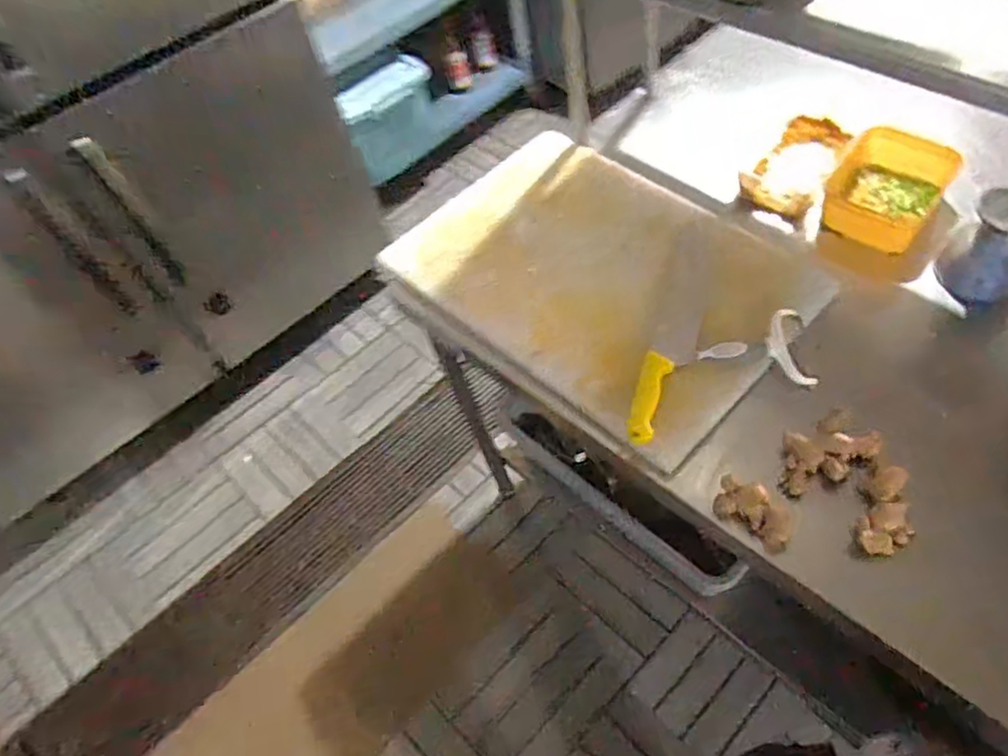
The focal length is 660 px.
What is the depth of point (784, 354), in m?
0.874
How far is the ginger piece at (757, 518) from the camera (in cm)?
77.1
